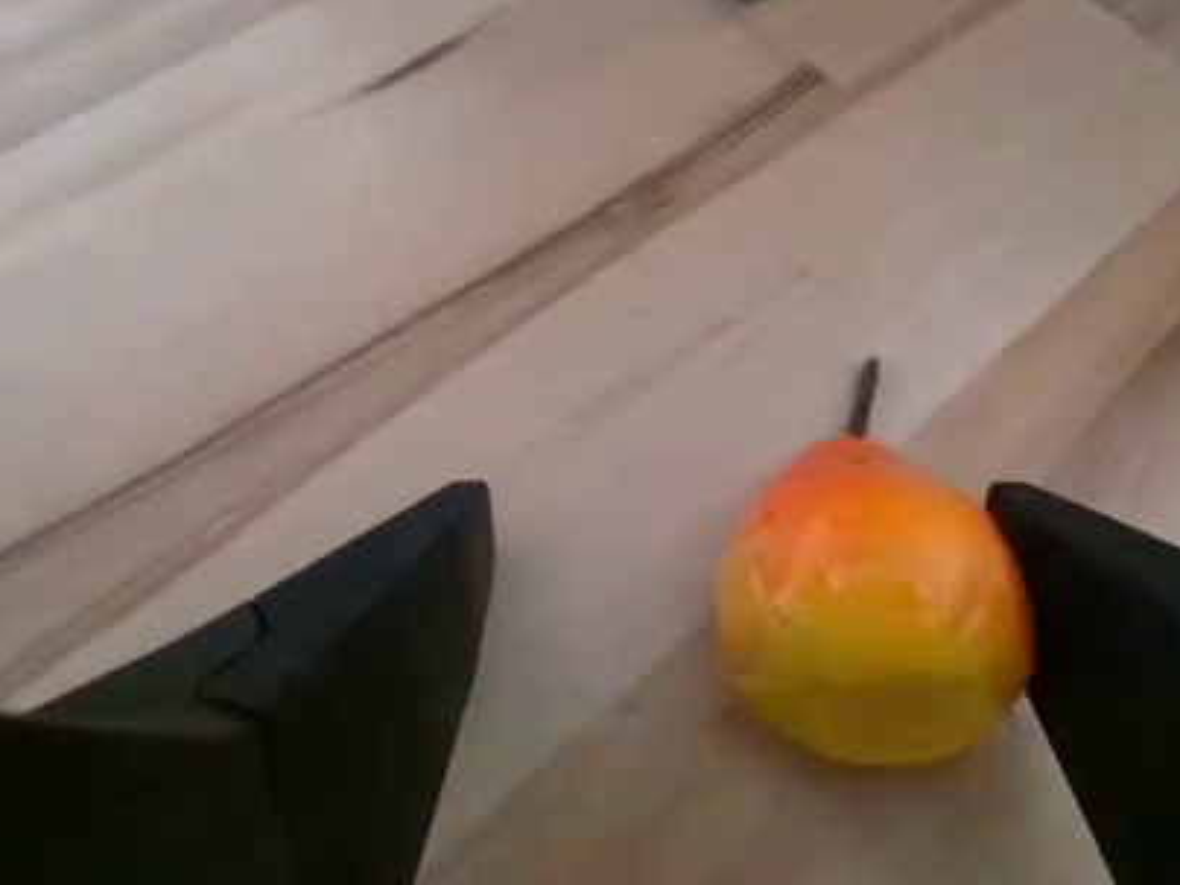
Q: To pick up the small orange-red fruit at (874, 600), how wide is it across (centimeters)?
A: 3.1 cm
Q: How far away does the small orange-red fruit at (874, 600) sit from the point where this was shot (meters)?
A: 0.088 m
